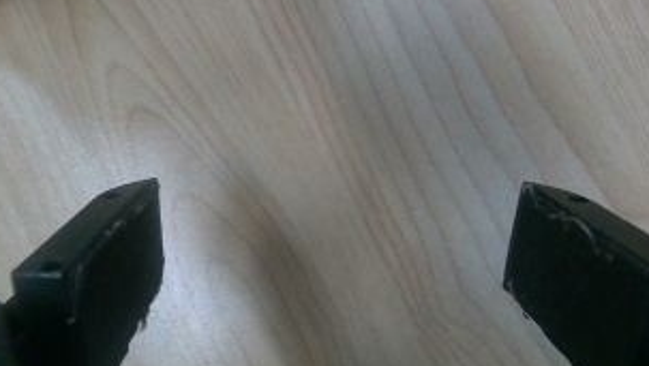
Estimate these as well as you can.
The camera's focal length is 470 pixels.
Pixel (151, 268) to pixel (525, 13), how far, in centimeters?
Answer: 13.3
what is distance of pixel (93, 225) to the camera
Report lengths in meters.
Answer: 0.073
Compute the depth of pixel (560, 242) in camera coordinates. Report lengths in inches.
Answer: 3.4
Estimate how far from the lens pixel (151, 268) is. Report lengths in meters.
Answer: 0.090
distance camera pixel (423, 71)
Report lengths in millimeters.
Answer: 146
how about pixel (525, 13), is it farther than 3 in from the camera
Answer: yes
